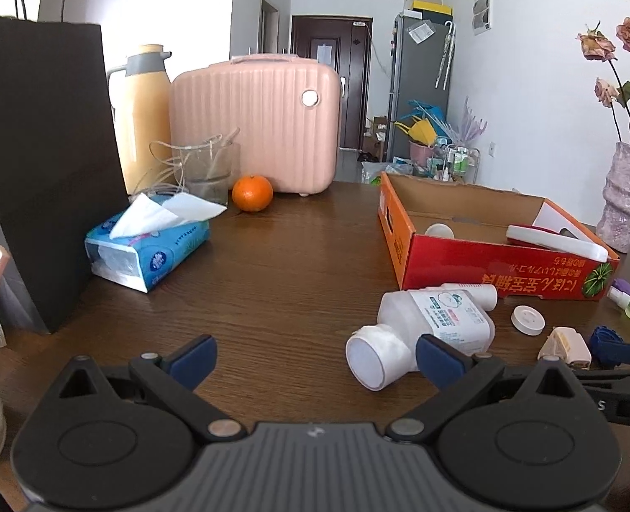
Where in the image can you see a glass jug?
[207,170]

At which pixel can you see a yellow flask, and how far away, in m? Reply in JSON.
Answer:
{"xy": [142, 115], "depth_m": 0.494}

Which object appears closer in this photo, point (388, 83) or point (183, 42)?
point (183, 42)

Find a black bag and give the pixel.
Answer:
(48, 157)

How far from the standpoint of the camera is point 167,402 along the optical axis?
0.065 m

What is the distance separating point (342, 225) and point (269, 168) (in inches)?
6.75

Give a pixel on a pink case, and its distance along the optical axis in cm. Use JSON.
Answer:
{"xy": [257, 124], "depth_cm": 48.2}

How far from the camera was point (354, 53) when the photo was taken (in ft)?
12.840

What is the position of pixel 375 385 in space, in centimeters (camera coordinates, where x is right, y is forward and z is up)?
(4.3, 20.5, -9.1)

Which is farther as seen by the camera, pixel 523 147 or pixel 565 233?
pixel 523 147

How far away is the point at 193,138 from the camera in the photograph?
0.499m

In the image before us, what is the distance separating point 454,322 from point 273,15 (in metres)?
4.388

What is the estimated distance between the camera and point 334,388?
217mm

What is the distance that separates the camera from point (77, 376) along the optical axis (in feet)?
0.223

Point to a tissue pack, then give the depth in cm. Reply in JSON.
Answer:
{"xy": [148, 249], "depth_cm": 29.2}

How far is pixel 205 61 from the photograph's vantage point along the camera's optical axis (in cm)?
225.2

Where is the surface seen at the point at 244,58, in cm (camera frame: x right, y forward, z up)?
(-13.7, 50.6, 38.1)

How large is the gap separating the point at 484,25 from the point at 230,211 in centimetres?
230.4

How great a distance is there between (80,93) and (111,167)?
0.402 ft

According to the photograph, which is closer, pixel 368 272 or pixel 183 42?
pixel 368 272

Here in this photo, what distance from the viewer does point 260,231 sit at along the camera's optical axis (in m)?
0.437

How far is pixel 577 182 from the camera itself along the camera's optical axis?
0.870 metres
